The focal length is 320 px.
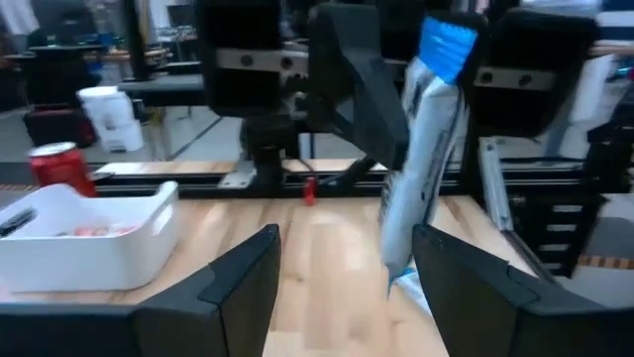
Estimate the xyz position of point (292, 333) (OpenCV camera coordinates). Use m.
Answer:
(-0.027, 0.152, 0.319)

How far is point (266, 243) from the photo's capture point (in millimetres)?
89

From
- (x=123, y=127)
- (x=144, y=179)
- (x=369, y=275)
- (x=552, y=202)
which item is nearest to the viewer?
(x=369, y=275)

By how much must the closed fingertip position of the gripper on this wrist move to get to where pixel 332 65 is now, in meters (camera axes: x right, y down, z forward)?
(-0.005, -0.070, 0.033)

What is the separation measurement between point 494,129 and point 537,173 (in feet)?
1.68

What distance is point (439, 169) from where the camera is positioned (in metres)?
0.10

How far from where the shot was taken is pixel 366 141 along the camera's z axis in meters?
0.12

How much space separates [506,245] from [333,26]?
420 mm

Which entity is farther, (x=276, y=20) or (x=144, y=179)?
(x=144, y=179)

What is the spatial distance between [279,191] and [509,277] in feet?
1.69

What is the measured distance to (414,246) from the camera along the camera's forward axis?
0.350 feet

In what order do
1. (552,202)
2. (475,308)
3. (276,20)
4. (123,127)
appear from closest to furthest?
(475,308) < (276,20) < (552,202) < (123,127)

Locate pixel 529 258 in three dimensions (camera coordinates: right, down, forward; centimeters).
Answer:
(27.0, 9.9, 41.0)

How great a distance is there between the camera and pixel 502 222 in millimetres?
470

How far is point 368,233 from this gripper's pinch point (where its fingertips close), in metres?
0.37

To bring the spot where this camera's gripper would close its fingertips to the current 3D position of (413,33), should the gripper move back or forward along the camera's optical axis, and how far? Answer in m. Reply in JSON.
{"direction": "forward", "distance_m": 0.049}

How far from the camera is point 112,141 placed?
3160 millimetres

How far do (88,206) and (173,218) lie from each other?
0.14 metres

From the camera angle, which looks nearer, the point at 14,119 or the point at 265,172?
the point at 265,172

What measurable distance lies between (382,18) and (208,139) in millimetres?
3419

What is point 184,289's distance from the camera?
6.4 cm

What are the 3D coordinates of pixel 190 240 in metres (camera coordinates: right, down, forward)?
(-0.187, 0.086, 0.464)

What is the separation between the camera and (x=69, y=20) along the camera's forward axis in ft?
10.99

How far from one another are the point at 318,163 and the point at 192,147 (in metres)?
2.77

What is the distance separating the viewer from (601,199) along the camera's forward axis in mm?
546

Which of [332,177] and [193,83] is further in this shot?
[193,83]

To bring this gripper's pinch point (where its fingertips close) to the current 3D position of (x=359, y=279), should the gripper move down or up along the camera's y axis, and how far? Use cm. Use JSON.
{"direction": "down", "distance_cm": 9.9}
